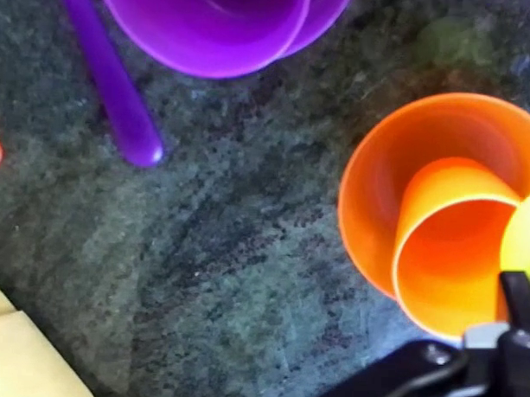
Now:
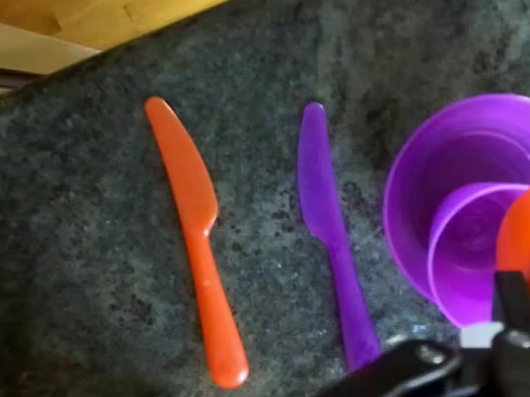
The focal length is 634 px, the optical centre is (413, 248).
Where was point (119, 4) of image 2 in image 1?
out of view
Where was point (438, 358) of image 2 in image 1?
on the gripper
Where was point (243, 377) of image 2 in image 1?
out of view
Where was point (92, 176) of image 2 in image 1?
out of view
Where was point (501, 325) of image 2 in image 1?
on the gripper
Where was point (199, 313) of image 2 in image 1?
out of view
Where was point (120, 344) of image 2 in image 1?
out of view
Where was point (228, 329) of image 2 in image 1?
out of view
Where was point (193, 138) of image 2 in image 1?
out of view
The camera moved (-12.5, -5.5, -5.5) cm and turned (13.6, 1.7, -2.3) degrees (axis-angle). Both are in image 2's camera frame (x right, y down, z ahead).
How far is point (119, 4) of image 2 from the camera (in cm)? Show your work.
Same point in image 1: out of view, so can't triangulate
Depth by eye ~ 118.0 cm
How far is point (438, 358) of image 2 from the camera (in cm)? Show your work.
Same point in image 1: it moves with the camera, so can't triangulate
Depth by eye ~ 11.8 cm
